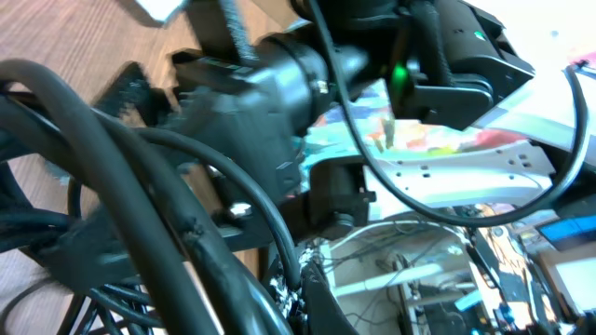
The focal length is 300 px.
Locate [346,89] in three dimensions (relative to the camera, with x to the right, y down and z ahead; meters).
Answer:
(0.030, -0.049, 0.190)

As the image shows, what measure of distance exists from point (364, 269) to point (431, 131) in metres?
1.15

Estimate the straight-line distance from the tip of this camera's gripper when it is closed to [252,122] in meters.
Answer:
0.05

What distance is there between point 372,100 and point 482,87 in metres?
0.86

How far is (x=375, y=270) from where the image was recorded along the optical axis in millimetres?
2089

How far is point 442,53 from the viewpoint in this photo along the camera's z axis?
17.8 centimetres

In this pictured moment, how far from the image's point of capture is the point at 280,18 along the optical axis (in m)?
0.75

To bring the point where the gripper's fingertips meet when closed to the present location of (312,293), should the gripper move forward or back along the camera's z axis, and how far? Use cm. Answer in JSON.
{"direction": "back", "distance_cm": 2.5}

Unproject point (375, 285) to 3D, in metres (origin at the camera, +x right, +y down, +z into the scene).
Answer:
(0.402, 0.613, 1.577)

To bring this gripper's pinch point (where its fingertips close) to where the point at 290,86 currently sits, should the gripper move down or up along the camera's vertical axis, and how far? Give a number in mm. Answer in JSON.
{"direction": "up", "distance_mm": 77}

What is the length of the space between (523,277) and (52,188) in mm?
1929

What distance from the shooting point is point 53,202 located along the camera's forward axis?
269mm

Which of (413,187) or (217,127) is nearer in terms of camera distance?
(217,127)

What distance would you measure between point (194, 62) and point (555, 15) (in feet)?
3.37

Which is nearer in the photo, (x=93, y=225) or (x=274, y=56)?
(x=93, y=225)

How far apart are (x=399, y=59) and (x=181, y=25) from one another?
0.43 meters

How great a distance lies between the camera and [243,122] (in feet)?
0.34

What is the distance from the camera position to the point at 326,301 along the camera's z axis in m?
0.07

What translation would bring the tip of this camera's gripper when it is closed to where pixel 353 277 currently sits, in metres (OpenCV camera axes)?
(0.339, 0.648, 1.778)

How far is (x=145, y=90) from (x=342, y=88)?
121mm

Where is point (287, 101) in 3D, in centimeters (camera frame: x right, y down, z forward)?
(-0.6, -3.5, 16.1)

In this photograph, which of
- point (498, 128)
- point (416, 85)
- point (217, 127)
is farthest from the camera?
point (498, 128)

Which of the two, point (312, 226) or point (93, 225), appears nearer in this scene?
point (93, 225)

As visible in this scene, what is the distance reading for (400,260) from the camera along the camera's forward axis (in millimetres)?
2389

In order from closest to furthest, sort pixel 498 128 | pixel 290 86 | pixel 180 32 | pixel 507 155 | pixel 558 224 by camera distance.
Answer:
pixel 290 86 → pixel 498 128 → pixel 507 155 → pixel 180 32 → pixel 558 224

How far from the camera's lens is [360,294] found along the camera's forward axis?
6.293 feet

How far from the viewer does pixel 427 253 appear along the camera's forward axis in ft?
4.79
